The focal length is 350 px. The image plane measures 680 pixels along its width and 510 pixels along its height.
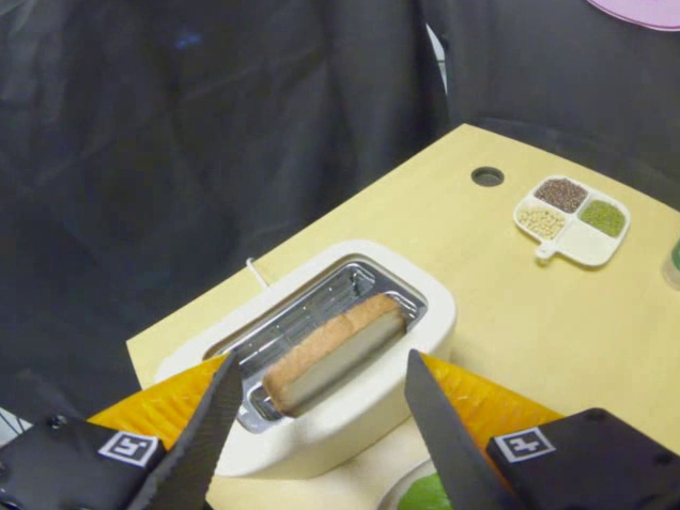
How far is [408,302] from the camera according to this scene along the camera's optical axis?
228 mm

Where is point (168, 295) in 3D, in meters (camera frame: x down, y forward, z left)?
(0.117, 0.754, 0.402)

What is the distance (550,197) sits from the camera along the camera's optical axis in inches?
17.58

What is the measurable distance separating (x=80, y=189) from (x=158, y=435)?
649 millimetres

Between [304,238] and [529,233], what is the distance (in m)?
0.333

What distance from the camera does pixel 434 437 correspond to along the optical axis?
0.330ft

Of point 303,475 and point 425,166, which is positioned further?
point 425,166

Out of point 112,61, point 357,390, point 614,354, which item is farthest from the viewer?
point 112,61

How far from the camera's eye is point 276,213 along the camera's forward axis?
29.90 inches

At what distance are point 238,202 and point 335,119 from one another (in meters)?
0.286

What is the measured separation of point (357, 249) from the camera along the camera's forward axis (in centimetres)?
27.2

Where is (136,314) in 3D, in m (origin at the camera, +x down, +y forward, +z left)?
(0.178, 0.742, 0.492)

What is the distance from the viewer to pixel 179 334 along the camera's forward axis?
46.1 cm

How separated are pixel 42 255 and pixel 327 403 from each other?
0.717 metres

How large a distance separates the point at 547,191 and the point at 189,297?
0.781 m

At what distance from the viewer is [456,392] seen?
0.109m

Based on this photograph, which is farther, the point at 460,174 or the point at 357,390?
the point at 460,174

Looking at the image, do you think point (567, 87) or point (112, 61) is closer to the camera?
point (112, 61)

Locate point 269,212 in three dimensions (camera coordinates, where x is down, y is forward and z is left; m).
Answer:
(-0.106, 0.753, 0.154)

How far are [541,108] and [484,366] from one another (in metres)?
0.585

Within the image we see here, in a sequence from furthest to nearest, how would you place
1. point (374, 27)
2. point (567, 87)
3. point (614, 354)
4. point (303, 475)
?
point (374, 27)
point (567, 87)
point (614, 354)
point (303, 475)

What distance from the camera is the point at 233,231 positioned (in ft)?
2.430

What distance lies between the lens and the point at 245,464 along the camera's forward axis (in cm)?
15.9
